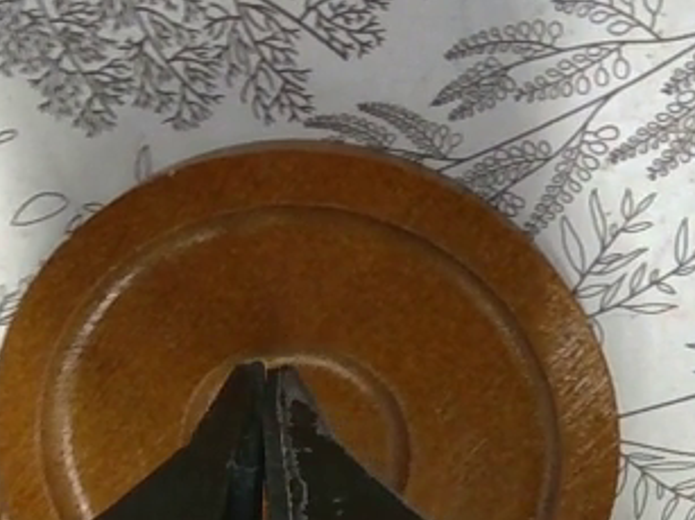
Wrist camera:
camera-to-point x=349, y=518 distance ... 8 cm
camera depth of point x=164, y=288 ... 15 cm
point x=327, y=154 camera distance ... 14 cm
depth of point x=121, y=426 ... 15 cm
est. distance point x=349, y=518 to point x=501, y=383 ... 7 cm
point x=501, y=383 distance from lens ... 15 cm
